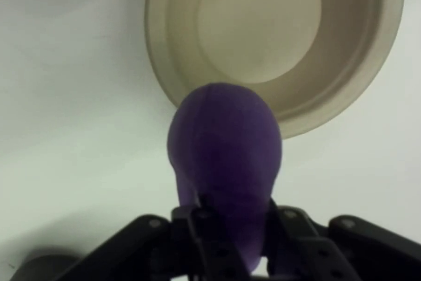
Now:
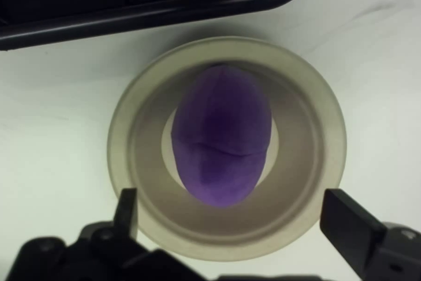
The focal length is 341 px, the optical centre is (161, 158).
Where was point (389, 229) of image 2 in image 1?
on the gripper
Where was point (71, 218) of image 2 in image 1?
[140, 145]
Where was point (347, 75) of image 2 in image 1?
out of view
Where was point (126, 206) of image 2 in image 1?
on the gripper
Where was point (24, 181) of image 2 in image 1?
[82, 120]
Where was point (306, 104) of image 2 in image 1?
out of view
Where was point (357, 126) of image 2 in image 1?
out of view
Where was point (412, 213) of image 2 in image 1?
out of view
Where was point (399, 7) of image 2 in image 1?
out of view
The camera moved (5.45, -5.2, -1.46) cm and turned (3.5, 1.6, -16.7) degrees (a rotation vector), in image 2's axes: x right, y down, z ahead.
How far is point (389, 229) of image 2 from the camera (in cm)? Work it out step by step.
In image 1: it moves with the camera, so can't triangulate
Depth ≈ 12.0 cm
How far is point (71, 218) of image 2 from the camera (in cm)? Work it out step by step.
In image 1: (140, 145)
Lens distortion: small
With the camera's turn undone = (140, 145) rotated by (-3.5, -1.6, 16.7) degrees = (132, 159)
Shift in x = 132 - 71 = 61 px
Pixels from centre = 132 - 161 = -29 px
Depth = (focal length * move right - pixels from centre * move ahead) / shift = (341 * 5.45 - (-29) * (-1.46)) / 61 = (1858.45 - 42.34) / 61 = 1816.11 / 61 = 29.8 cm
